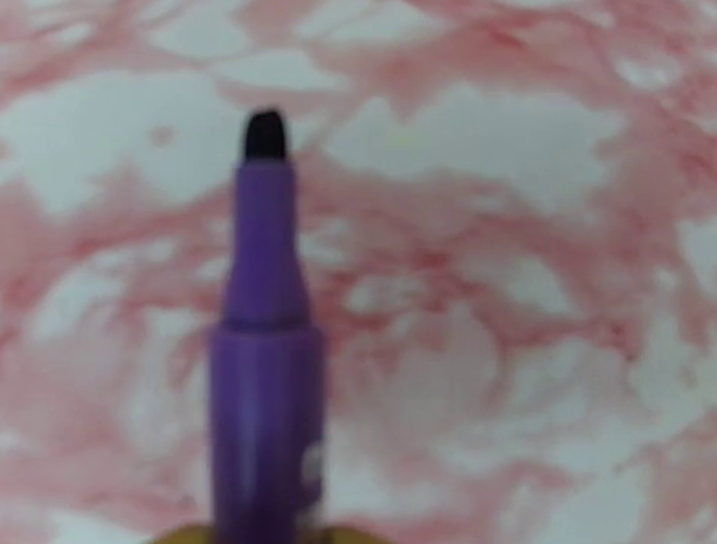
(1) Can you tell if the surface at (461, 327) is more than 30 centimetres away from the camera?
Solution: no
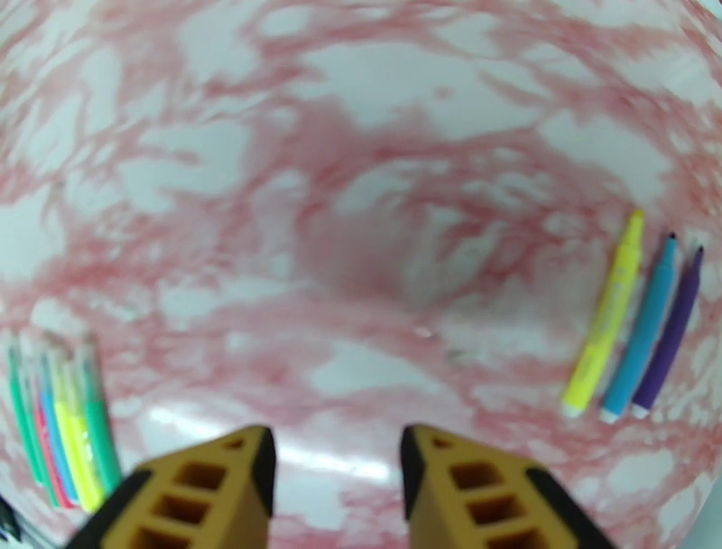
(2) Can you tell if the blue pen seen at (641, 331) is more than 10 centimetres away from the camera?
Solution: yes
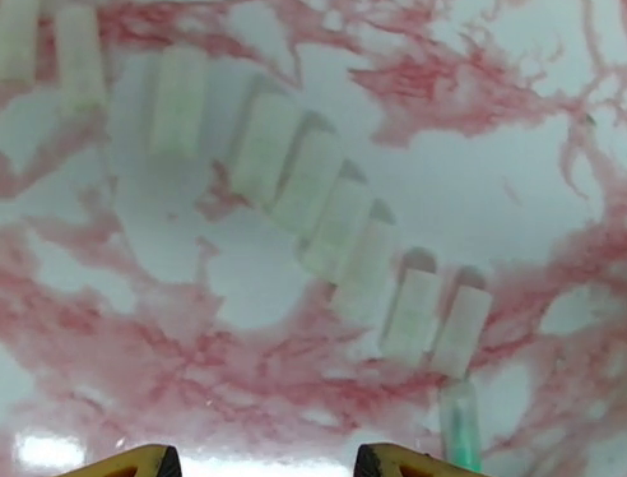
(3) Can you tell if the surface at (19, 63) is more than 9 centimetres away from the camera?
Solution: yes
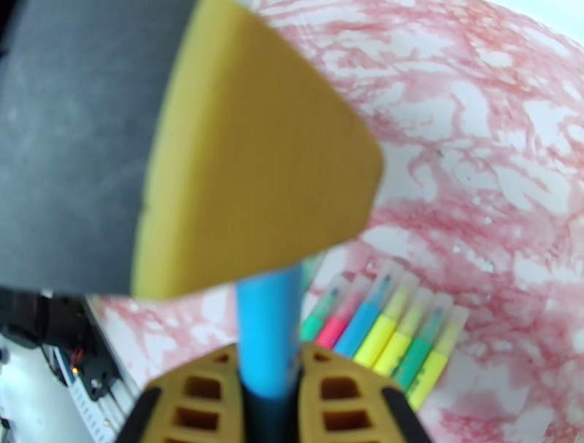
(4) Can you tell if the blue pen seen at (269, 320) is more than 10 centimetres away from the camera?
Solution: no
